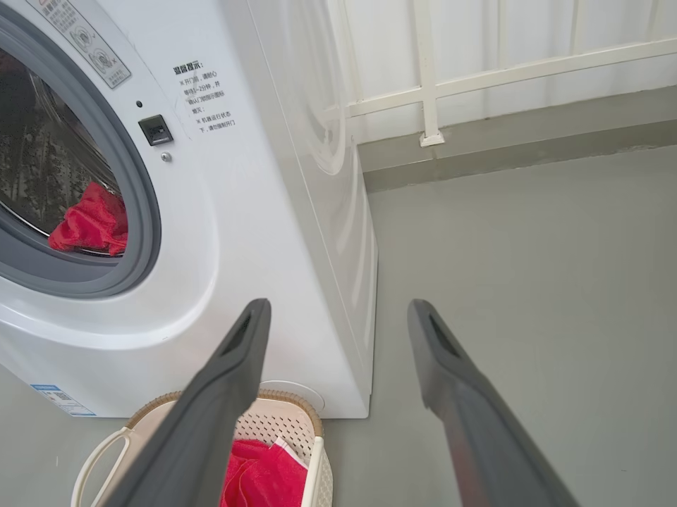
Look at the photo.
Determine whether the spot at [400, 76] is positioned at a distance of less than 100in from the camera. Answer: Yep.
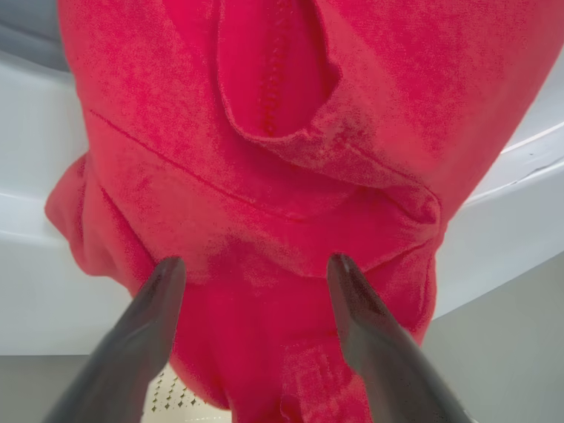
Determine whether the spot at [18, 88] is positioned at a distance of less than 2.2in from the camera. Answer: Nope.
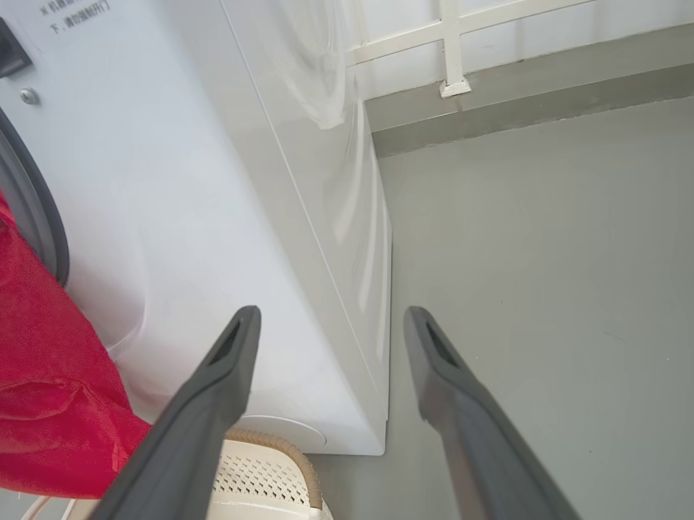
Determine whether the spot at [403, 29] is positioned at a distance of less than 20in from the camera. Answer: Nope.
